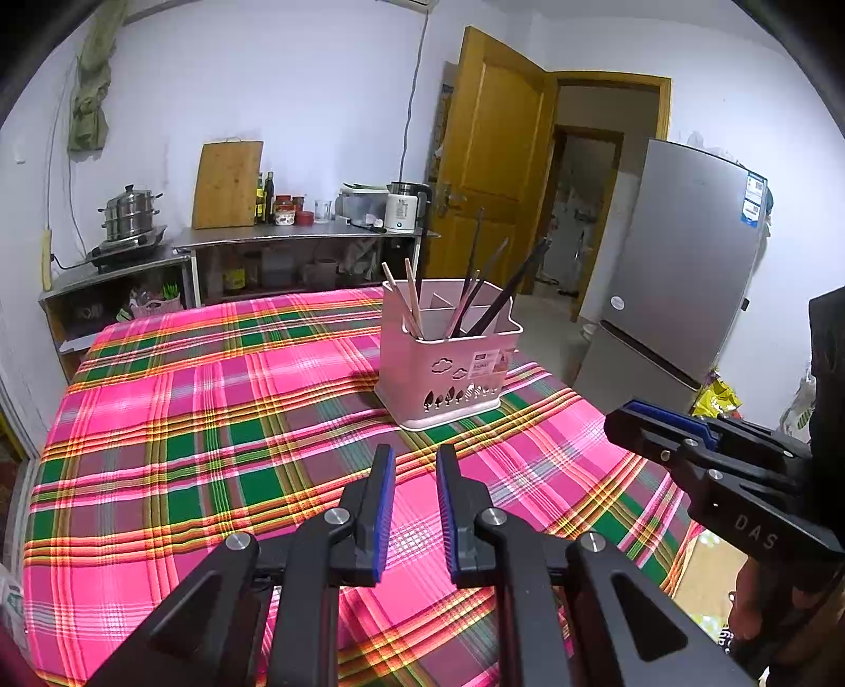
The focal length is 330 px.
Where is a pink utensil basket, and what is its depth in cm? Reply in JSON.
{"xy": [432, 382], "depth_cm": 33.8}
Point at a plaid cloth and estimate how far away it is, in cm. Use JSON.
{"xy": [180, 452], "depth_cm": 26.3}
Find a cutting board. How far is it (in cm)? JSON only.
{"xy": [227, 175], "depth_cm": 113.6}
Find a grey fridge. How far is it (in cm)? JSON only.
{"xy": [676, 294], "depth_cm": 82.7}
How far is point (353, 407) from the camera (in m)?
0.374
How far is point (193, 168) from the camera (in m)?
1.046
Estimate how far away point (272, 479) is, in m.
0.269
